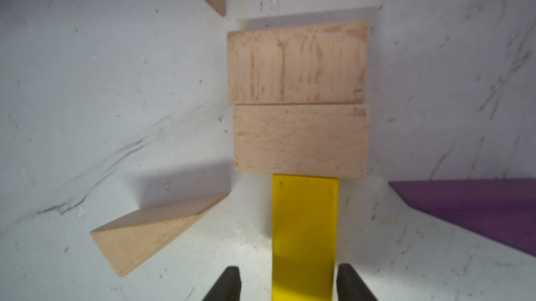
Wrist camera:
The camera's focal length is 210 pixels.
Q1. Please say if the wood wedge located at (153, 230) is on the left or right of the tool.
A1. left

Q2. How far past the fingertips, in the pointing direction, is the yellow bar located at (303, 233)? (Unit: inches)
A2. 0.4 in

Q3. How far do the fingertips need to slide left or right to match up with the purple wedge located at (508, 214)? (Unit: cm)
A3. 7.1 cm right

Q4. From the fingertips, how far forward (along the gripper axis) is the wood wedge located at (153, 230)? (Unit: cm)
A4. 1.0 cm

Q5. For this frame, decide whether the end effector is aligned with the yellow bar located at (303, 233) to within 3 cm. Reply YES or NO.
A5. YES

